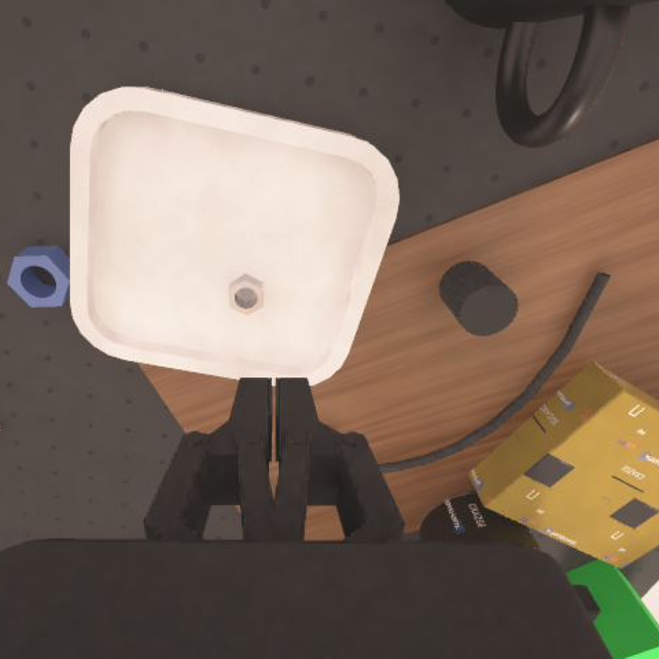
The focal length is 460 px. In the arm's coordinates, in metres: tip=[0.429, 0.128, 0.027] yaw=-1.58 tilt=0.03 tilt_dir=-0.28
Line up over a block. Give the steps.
Block: pixel (622, 614)
Where the gripper would land: (272, 300)
Error right in the picture: about 0.232 m
Error up in the picture: about -0.217 m
Picture right, in the arm's axes = (cos(yaw), sin(yaw)) = (cos(-1.58), sin(-1.58)) = (-0.009, -1.000)
Picture up, in the arm's axes = (-sin(yaw), cos(yaw)) = (1.000, -0.009)
Move = error right * picture right + error up * picture up = 0.232 * (-0.009, -1.000) + (-0.217) * (1.000, -0.009) = (-0.219, -0.230) m
New position = tip + move = (0.429, 0.128) + (-0.219, -0.230) = (0.210, -0.102) m
Distance to move = sqrt((-0.219)^2 + (-0.230)^2) = 0.318 m
Lined up before the move (within 0.02 m)? 0.318 >= 0.02, so no
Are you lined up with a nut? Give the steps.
Nut: pixel (246, 305)
Where the gripper would land: (272, 300)
Error right in the picture: about -0.013 m
Error up in the picture: about 0.000 m
Picture right, in the arm's axes = (cos(yaw), sin(yaw)) = (cos(-1.58), sin(-1.58)) = (-0.009, -1.000)
Picture up, in the arm's axes = (-sin(yaw), cos(yaw)) = (1.000, -0.009)
Move = error right * picture right + error up * picture up = -0.013 * (-0.009, -1.000) + 0.000 * (1.000, -0.009) = (0.000, 0.013) m
New position = tip + move = (0.429, 0.128) + (0.000, 0.013) = (0.429, 0.141) m
Distance to move = sqrt(0.000^2 + 0.013^2) = 0.013 m
Lined up (within 0.02 m)? 0.013 < 0.02, so yes
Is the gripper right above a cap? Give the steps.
Cap: pixel (478, 298)
Where the gripper would land: (272, 300)
Error right in the picture: about 0.089 m
Error up in the picture: about 0.013 m
Picture right, in the arm's axes = (cos(yaw), sin(yaw)) = (cos(-1.58), sin(-1.58)) = (-0.009, -1.000)
Picture up, in the arm's axes = (-sin(yaw), cos(yaw)) = (1.000, -0.009)
Move = error right * picture right + error up * picture up = 0.089 * (-0.009, -1.000) + 0.013 * (1.000, -0.009) = (0.012, -0.089) m
New position = tip + move = (0.429, 0.128) + (0.012, -0.089) = (0.441, 0.039) m
Distance to move = sqrt(0.012^2 + (-0.089)^2) = 0.090 m
Lined up (within 0.02 m)? 0.090 >= 0.02, so no
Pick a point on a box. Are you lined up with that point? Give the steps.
Box: pixel (600, 470)
Where the gripper would land: (272, 300)
Error right in the picture: about 0.179 m
Error up in the picture: about -0.091 m
Picture right, in the arm's axes = (cos(yaw), sin(yaw)) = (cos(-1.58), sin(-1.58)) = (-0.009, -1.000)
Picture up, in the arm's axes = (-sin(yaw), cos(yaw)) = (1.000, -0.009)
Move = error right * picture right + error up * picture up = 0.179 * (-0.009, -1.000) + (-0.091) * (1.000, -0.009) = (-0.093, -0.178) m
New position = tip + move = (0.429, 0.128) + (-0.093, -0.178) = (0.336, -0.050) m
Distance to move = sqrt((-0.093)^2 + (-0.178)^2) = 0.201 m
Lined up (within 0.02 m)? 0.201 >= 0.02, so no
